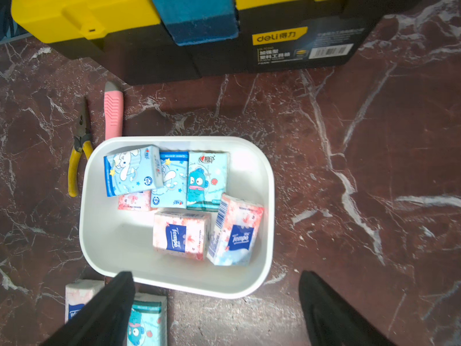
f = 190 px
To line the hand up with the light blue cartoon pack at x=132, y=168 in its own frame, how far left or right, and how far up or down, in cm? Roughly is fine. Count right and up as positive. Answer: -11, -2
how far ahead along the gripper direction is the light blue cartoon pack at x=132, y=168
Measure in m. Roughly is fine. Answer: 0.16
